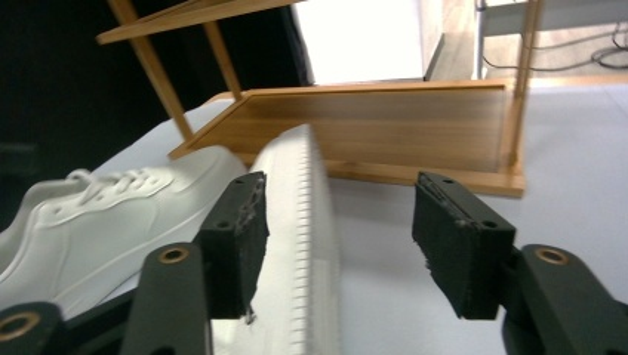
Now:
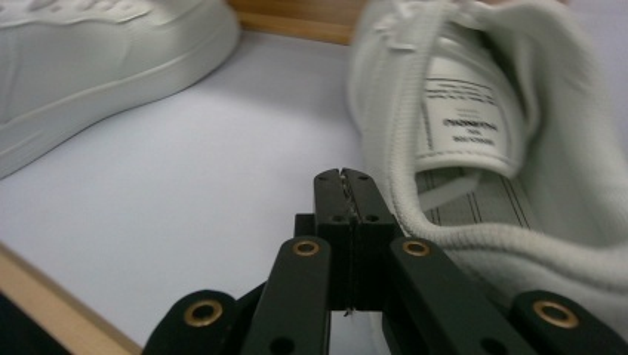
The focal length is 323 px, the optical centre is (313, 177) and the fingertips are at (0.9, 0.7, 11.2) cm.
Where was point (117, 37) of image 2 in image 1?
[147, 208]
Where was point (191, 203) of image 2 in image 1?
out of view
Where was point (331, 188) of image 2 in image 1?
out of view
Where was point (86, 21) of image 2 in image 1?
[123, 201]
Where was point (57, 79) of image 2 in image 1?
[98, 252]
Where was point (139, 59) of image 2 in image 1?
[165, 221]
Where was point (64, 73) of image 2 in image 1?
[104, 246]
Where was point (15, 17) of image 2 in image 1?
[69, 212]
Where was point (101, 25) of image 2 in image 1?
[134, 202]
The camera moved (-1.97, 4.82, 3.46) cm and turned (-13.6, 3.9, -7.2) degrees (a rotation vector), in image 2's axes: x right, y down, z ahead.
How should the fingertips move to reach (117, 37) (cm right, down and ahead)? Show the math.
In image 1: (147, 208)
Lens distortion: small
With the camera's turn undone = (147, 208) rotated by (13.6, -3.9, 7.2) degrees = (118, 107)
Shift in y = 107 - 37 = 70 px
Pixels from centre = 107 - 177 = -70 px
Depth = (focal length * move down - pixels from centre * move ahead) / shift = (323 * 4.82 - (-70) * 3.46) / 70 = (1556.86 - (-242.2)) / 70 = 1799.06 / 70 = 25.7 cm
Right of the camera = (x - centre x) * depth / focal length = (117 - 313) * 25.7 / 323 = -15.6 cm
Down from the camera = (y - centre y) * depth / focal length = (37 - 177) * 25.7 / 323 = -11.1 cm
From the fingertips = (right, down, depth) - fingertips = (-15.6, -11.1, 25.7) - (0.9, 0.7, 11.2) = (-16.5, -11.8, 14.5) cm
Would closing now pinch that exact spot? no
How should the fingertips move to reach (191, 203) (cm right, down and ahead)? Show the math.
In image 1: out of view, so can't triangulate
Estimated depth ≈ 21.3 cm
Right of the camera = (x - centre x) * depth / focal length = (191 - 313) * 21.3 / 323 = -8.0 cm
Down from the camera = (y - centre y) * depth / focal length = (203 - 177) * 21.3 / 323 = 1.7 cm
From the fingertips = (right, down, depth) - fingertips = (-8.0, 1.7, 21.3) - (0.9, 0.7, 11.2) = (-8.9, 1.0, 10.1) cm
Would closing now pinch that exact spot? no
